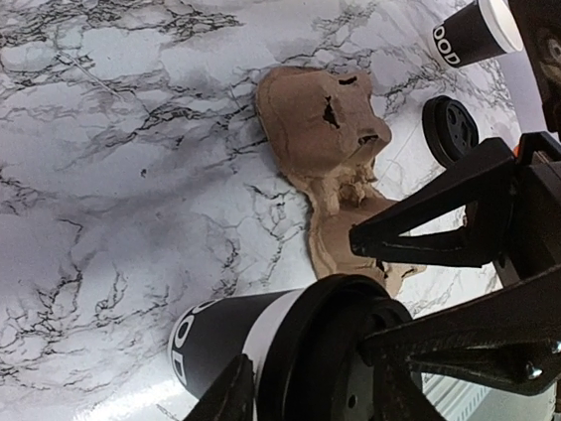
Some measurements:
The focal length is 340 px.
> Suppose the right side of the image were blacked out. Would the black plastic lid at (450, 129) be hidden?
Yes
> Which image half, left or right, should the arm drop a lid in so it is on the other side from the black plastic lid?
Left
